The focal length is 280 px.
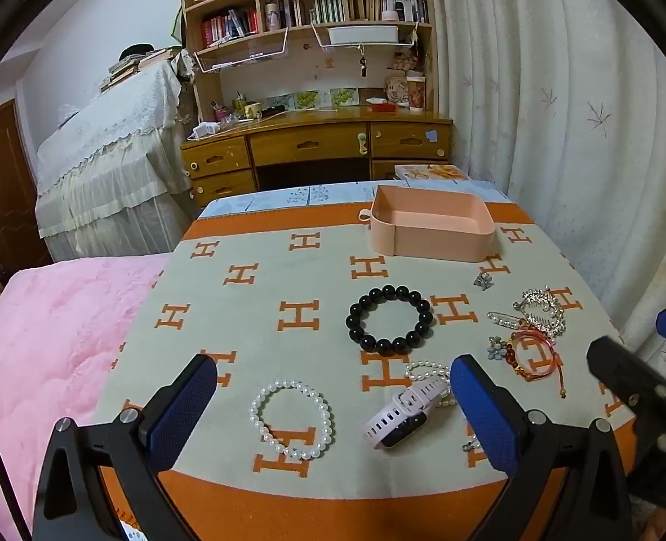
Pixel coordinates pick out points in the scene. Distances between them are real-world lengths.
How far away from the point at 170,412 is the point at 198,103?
1.517m

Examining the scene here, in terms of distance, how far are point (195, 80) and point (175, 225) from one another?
0.759 metres

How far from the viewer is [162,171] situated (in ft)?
3.502

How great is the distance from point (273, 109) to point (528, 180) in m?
1.279

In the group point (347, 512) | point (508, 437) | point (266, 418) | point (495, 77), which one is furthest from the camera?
point (495, 77)

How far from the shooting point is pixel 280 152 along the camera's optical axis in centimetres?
105.9

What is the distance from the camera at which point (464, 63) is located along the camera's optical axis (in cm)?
75.7

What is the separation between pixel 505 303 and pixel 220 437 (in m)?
0.333

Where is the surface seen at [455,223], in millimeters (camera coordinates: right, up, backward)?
(199, 77, -416)

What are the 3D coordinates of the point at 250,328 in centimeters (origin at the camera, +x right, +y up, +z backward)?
(-9.1, -6.4, -29.1)

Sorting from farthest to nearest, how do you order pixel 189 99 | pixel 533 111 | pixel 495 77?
pixel 189 99
pixel 495 77
pixel 533 111

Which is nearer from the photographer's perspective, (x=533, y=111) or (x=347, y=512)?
(x=347, y=512)

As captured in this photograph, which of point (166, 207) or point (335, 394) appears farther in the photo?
point (166, 207)

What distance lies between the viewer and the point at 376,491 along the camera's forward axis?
0.155 meters

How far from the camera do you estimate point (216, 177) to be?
44.43 inches

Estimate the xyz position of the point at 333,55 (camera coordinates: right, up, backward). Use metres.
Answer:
(0.006, 1.180, -1.179)

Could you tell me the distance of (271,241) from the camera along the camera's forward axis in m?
0.421

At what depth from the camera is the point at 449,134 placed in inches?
37.51

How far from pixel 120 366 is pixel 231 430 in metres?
0.184

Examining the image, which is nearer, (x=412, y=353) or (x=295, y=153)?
(x=412, y=353)

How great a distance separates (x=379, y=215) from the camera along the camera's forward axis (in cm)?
43.9

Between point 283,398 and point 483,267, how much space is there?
0.295 meters

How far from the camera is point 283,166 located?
1159 mm
